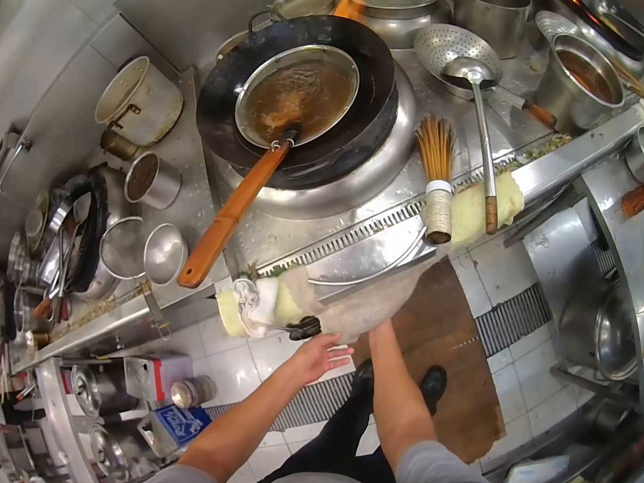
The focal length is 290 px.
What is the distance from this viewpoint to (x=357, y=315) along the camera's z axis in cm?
59.8

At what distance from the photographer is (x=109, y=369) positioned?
4.147ft

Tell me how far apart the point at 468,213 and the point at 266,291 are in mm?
441

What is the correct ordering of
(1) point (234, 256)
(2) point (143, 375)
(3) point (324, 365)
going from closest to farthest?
(3) point (324, 365) < (1) point (234, 256) < (2) point (143, 375)

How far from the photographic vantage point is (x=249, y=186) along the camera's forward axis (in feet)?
1.444

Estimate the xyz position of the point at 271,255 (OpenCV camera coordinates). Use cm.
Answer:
(-12.2, 3.4, 69.2)

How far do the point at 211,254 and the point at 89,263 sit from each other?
2.572ft

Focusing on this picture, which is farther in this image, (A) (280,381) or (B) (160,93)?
(B) (160,93)

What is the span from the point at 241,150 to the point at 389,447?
2.091ft

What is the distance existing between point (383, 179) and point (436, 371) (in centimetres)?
95.3

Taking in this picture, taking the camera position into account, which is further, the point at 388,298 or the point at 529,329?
the point at 529,329

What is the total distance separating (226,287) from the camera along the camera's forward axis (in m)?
0.646

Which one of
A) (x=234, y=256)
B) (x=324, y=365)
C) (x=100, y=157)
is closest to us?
(x=324, y=365)

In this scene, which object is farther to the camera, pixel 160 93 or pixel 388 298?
pixel 160 93

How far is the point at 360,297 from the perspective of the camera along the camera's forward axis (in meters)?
0.611

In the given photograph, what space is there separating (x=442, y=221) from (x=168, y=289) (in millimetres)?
686

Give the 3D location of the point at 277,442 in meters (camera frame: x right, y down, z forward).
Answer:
(-0.239, 1.143, 1.325)

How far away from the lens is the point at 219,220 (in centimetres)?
39.5

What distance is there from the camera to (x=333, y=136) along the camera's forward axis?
1.742ft

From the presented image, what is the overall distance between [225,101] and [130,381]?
5.230 ft

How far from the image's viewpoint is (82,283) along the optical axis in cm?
76.3

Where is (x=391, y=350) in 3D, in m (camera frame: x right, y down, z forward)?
(0.144, 0.226, 0.554)

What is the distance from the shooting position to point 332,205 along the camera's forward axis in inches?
26.42
